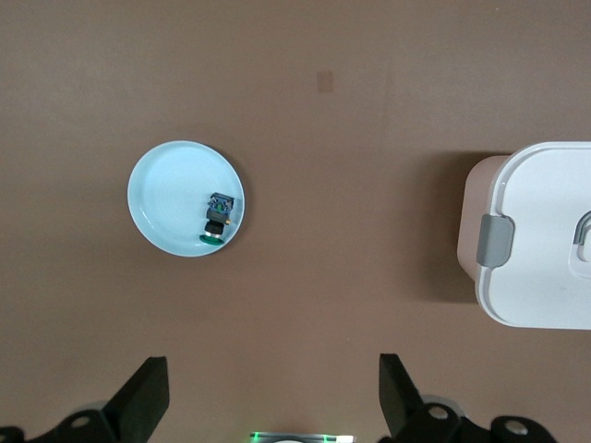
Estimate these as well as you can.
How far away from the viewer does point (428, 288) sit? (in cm) Answer: approximately 61.3cm
Could you estimate how far point (434, 200) is from the camera? (in cm) Answer: approximately 57.5cm
Which is at less depth: point (479, 379) or point (534, 293)? Answer: point (534, 293)
Estimate how far from the lens point (68, 15) is. (in cm) Answer: approximately 51.4cm
Can you measure point (479, 379) to point (68, 15)? (in cm) Answer: approximately 90.3cm
What's the camera's distance to point (26, 27)? (in cm) Answer: approximately 52.0cm
distance camera point (367, 40)
(in cm) Answer: approximately 51.7cm
